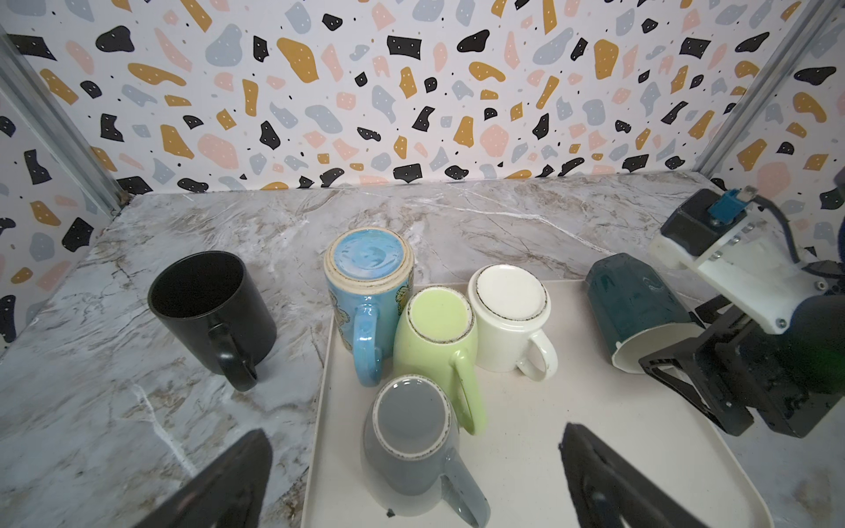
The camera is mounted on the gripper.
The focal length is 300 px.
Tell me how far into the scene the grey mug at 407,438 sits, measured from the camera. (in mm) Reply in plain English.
The grey mug at 407,438 sits about 185 millimeters away.

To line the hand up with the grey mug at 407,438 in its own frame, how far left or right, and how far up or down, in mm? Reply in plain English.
You'd move 6 millimeters to the left and 81 millimeters down.

